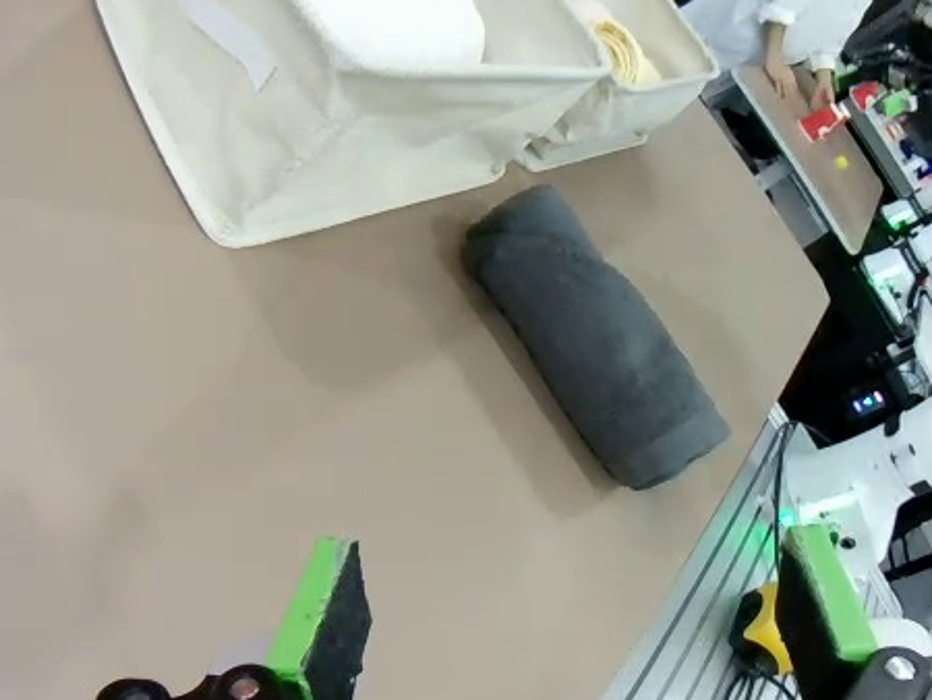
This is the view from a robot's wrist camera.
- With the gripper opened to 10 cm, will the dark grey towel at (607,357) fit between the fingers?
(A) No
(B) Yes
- B
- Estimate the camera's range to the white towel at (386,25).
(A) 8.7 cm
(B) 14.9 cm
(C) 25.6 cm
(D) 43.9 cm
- D
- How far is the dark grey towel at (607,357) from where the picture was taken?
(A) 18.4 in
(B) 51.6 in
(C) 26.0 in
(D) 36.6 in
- A
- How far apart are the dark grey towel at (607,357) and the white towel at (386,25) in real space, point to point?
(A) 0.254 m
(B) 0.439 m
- A
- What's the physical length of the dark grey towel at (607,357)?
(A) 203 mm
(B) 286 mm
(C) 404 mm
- A
